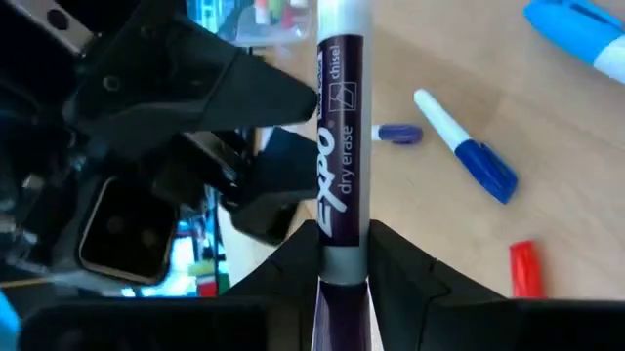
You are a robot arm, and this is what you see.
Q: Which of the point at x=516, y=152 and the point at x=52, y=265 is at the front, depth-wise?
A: The point at x=52, y=265
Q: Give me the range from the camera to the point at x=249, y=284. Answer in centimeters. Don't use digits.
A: Six centimetres
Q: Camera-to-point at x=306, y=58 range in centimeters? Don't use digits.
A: Thirty-eight centimetres
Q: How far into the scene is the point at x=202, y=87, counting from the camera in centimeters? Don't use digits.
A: Eleven centimetres
